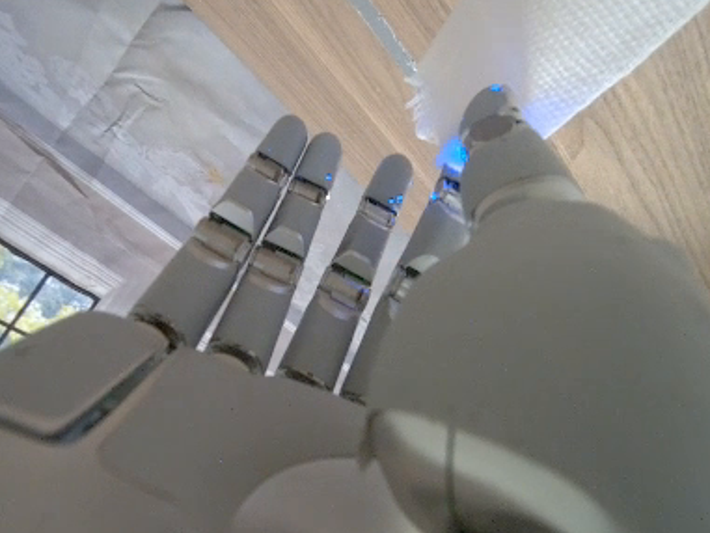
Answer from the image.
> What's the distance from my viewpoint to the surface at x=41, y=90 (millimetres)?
382 millimeters.
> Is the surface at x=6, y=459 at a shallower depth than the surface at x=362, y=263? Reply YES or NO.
YES.
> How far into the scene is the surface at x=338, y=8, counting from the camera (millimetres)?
278 millimeters.
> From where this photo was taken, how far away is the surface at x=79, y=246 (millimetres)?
420 millimeters.
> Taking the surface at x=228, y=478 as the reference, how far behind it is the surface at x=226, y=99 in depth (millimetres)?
421 millimeters.
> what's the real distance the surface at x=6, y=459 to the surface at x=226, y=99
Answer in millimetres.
484 millimeters.
